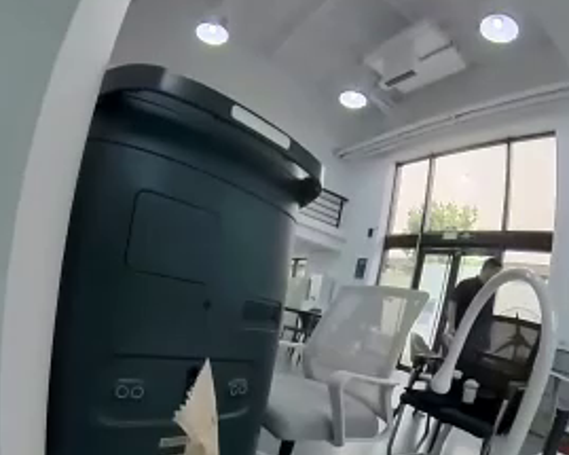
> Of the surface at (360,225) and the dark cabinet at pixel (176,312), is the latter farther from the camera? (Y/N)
N.
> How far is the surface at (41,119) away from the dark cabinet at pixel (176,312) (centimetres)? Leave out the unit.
37.6
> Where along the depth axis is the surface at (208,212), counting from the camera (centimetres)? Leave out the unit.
52.2
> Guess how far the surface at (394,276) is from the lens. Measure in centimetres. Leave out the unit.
681.3
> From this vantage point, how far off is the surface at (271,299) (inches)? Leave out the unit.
25.1
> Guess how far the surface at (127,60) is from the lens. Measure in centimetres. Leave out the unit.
533.6
